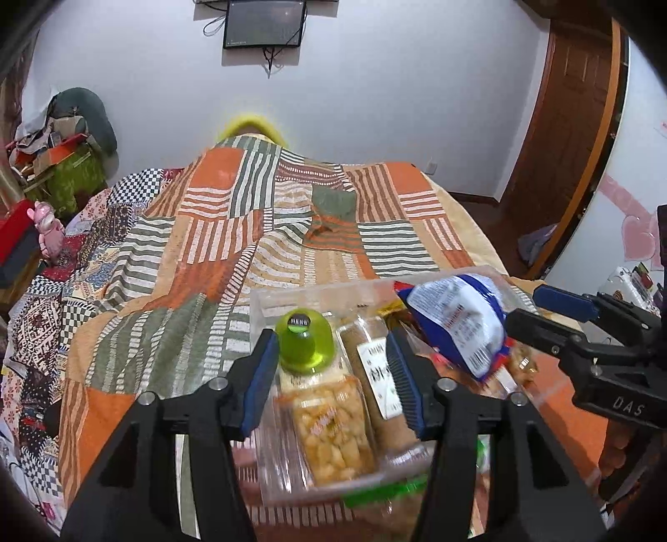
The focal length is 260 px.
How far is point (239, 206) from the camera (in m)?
0.501
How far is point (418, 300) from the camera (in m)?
0.187
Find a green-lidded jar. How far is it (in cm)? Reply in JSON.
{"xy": [305, 342], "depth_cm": 17.5}
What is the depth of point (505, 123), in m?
1.477
